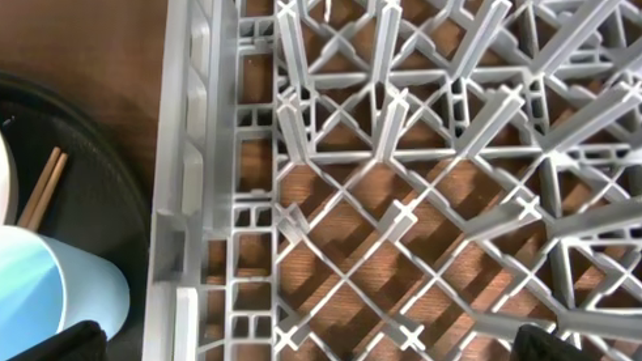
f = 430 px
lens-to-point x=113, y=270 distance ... 26.4 cm
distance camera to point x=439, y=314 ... 26.4 cm
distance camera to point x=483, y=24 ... 23.0 cm
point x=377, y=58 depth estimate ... 25.8 cm
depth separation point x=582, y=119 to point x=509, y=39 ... 5.6 cm
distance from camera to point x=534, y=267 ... 25.6 cm
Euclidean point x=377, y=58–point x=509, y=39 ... 9.8 cm
